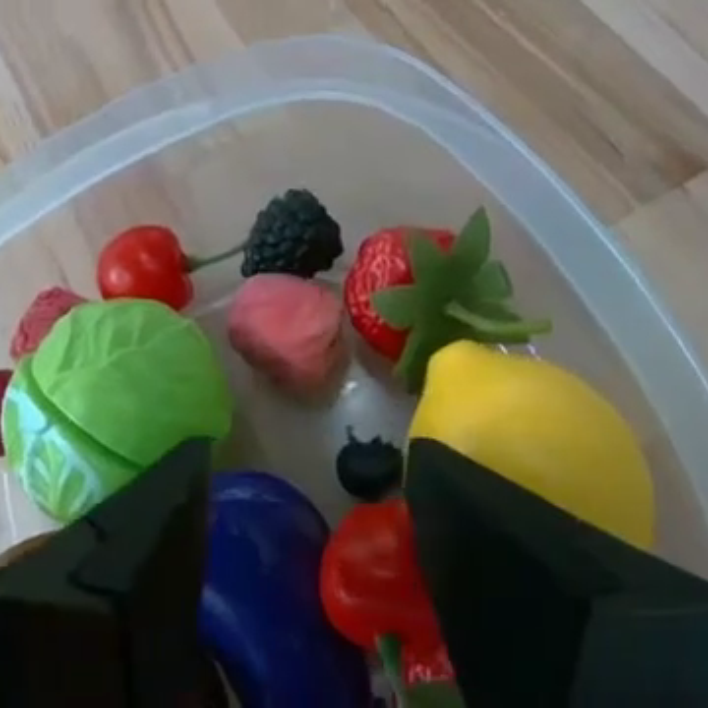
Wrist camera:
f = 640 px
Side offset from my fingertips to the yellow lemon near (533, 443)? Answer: Looks like 3.7 cm to the right.
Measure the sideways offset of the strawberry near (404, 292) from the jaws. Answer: Should be 1.8 cm to the right.
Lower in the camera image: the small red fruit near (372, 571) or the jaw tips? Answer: The small red fruit near (372, 571) is lower in the camera image.
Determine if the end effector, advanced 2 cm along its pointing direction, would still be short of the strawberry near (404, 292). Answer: Yes
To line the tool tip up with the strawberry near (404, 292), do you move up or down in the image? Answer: Up, in the camera frame.
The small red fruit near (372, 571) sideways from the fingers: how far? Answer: 0.9 cm to the right to line up with the small red fruit near (372, 571).
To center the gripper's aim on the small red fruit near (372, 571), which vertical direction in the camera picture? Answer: It's down.
